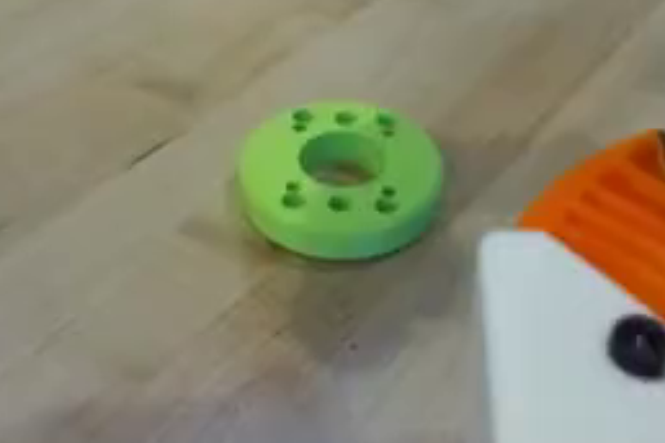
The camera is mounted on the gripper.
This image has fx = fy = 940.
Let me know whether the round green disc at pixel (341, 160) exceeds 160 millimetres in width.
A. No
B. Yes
A
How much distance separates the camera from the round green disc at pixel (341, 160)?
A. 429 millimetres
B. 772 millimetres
A
